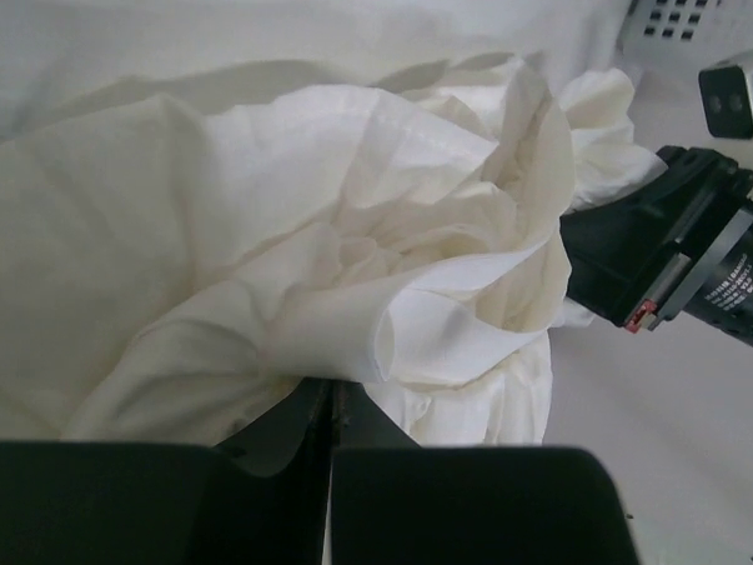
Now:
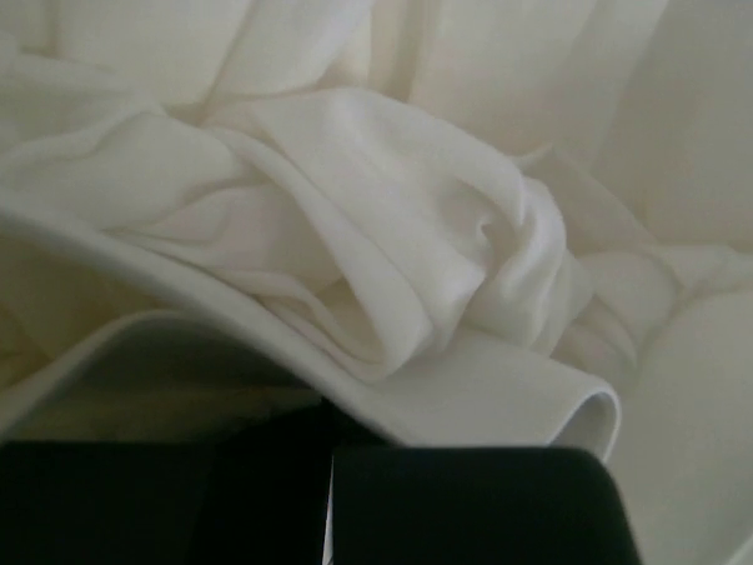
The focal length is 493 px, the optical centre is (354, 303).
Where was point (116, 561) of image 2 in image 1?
on the gripper
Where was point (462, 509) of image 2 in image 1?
on the gripper
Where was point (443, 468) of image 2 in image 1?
on the gripper
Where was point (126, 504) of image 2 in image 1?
on the gripper
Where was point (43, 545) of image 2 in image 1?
on the gripper
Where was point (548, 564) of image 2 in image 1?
on the gripper
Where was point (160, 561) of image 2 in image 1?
on the gripper
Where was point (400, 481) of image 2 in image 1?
on the gripper
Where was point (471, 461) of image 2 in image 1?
on the gripper
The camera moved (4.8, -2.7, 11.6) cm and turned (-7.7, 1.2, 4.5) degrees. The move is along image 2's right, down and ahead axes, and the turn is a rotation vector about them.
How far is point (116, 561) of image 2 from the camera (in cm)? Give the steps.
Match in image 1: it moves with the camera, so can't triangulate
Depth ≈ 2.9 cm
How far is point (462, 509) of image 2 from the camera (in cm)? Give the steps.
Match in image 1: it moves with the camera, so can't triangulate
Depth ≈ 3.1 cm
